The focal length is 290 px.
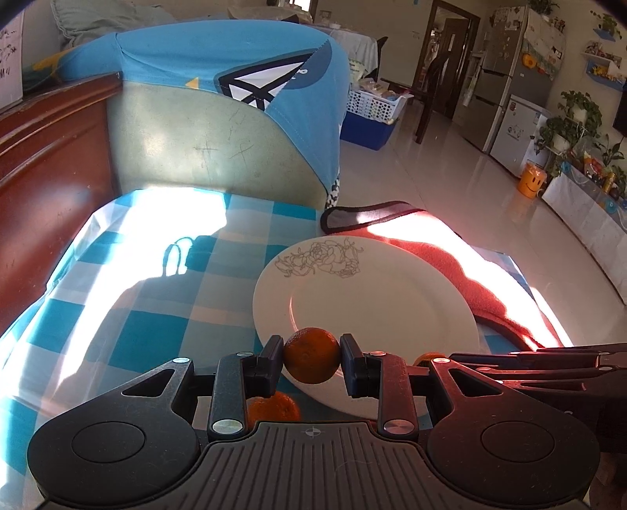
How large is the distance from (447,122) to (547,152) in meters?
1.82

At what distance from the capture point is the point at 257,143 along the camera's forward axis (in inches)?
12.92

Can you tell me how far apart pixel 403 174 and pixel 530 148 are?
153.9cm

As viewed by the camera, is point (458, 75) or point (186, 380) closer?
point (186, 380)

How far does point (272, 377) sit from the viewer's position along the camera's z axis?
0.10m

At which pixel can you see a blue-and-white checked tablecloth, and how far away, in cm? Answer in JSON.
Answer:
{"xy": [165, 314], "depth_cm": 21.9}

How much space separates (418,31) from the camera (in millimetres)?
3110

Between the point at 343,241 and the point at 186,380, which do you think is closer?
the point at 186,380

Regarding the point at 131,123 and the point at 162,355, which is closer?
the point at 162,355

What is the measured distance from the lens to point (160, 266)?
26.0cm

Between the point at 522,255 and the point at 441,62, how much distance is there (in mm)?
1537

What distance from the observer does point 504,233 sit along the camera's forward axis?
4.124ft

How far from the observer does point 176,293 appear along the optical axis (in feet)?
0.78

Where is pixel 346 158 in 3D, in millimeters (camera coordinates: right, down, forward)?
(168, -592, 1452)

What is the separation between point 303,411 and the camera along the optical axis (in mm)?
181

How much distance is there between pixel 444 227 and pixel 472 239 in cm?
92.3

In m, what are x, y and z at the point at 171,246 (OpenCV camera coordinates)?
(-0.151, -0.026, 0.283)

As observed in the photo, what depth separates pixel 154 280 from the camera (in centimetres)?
24.4

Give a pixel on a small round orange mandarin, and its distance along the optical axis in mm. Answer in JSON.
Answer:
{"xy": [311, 355], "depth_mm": 130}
